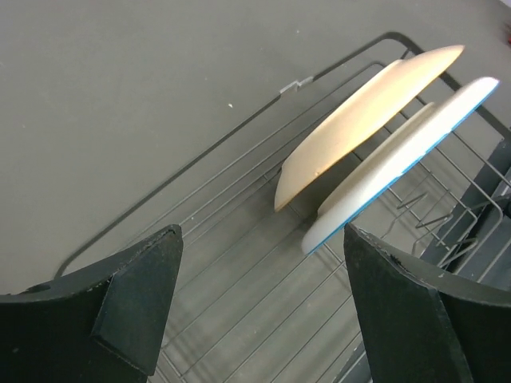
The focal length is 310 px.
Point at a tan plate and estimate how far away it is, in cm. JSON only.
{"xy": [391, 89], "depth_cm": 19.8}
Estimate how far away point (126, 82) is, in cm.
39.6
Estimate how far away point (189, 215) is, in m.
0.35
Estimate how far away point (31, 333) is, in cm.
5.5
